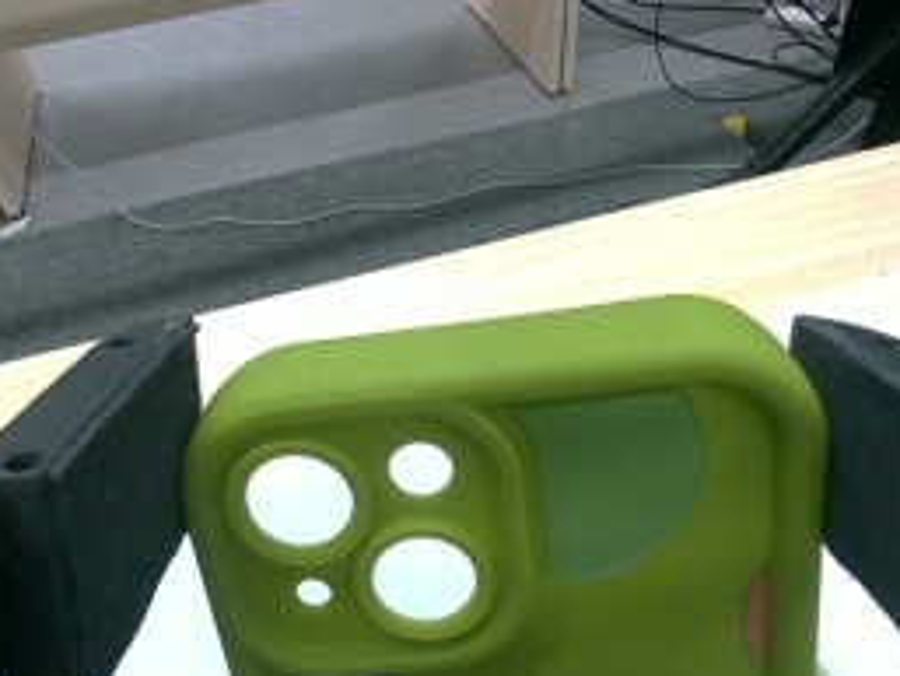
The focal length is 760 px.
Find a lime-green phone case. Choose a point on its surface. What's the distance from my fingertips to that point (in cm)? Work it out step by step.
Where the fingertips would meet: at (491, 355), depth ≈ 11.4 cm
Lime-green phone case: at (506, 499), depth ≈ 8.7 cm
Forward = object depth - fingertip depth = 8.7 - 11.4 = -2.7 cm
Right of the fingertips ≈ -0.1 cm
Down from the fingertips ≈ 1.5 cm
Straight-line distance = √(forward² + right² + down²) = √((-2.7)² + (-0.1)² + 1.5²) = 3.1 cm
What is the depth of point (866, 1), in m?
1.215
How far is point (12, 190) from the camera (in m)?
1.541
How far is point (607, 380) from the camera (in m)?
0.084
